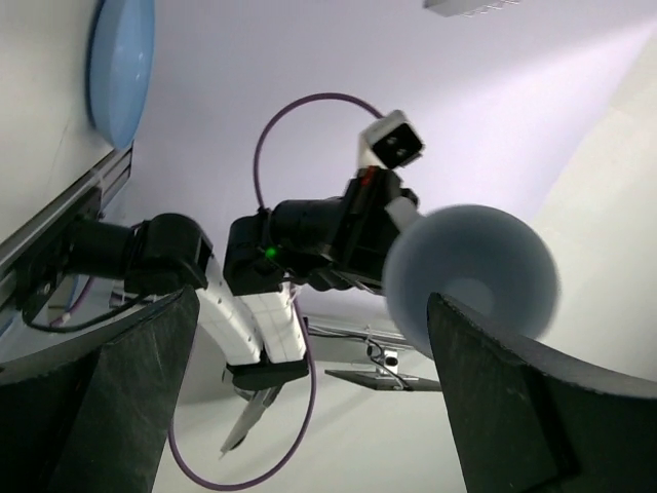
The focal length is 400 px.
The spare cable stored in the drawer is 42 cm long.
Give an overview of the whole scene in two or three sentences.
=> A robot arm with black and white segments and a purple cable reaches toward a pale, rounded, cup-like object, with a small green light glowing on the arm. Dark gripper fingers frame the bottom corners of the view, and a light blue bowl-like object sits near the top left. The background is mostly plain white and pale lavender surfaces.
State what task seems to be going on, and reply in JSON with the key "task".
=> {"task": "handling a pale grey cup-like object with a robot arm"}
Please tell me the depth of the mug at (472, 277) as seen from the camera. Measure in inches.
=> 8.7
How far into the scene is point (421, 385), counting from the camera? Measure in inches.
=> 31.5
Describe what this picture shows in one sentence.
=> A wrist camera looks past two dark gripper fingers at another robot arm, with black joints and white links, whose gripper is at a pale grey cup-like object.
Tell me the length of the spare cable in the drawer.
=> The spare cable in the drawer is 42 cm long.
